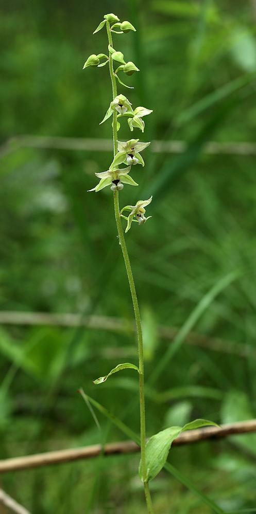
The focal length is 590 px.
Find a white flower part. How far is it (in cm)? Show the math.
Pixel: (114, 179)
Edge pixels: (89, 189), (131, 177)
Size in the image = √((131 - 89)² + (189 - 177)²) = 44 px
True size ≈ 1.6 cm
Distance from the camera = focal length × true size / size in the image = 590 × 1.6 / 44 = 21.5 cm
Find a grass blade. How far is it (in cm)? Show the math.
Pixel: (192, 322)
Edge pixels: (149, 381), (236, 270)
Size in the image = √((236 - 149)² + (381 - 270)²) = 141 px
True size ≈ 7.4 cm
Distance from the camera = focal length × true size / size in the image = 590 × 7.4 / 141 = 31.0 cm
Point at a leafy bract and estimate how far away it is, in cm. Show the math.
Pixel: (164, 446)
Edge pixels: (138, 473), (206, 419)
Size in the image = √((206 - 138)² + (473 - 419)²) = 87 px
True size ≈ 3.2 cm
Distance from the camera = focal length × true size / size in the image = 590 × 3.2 / 87 = 21.7 cm
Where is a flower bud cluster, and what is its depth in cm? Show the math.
Pixel: (133, 121)
Edge pixels: (111, 13), (130, 227)
Size in the image = √((130 - 111)² + (227 - 13)²) = 215 px
True size ≈ 7.7 cm
Distance from the camera = focal length × true size / size in the image = 590 × 7.7 / 215 = 21.1 cm
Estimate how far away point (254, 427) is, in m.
0.26
